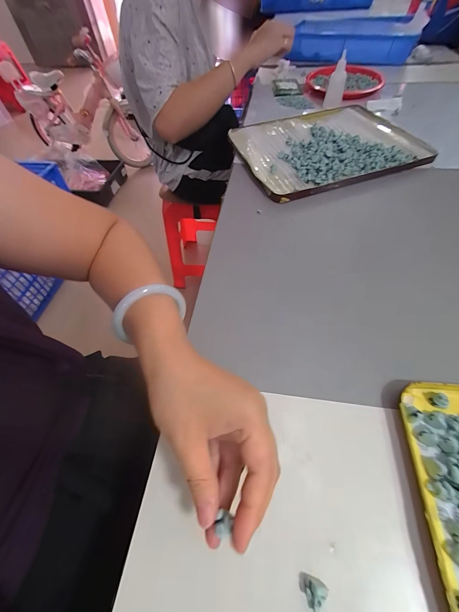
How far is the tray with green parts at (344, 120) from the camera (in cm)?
46.3
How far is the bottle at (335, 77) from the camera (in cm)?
53.0
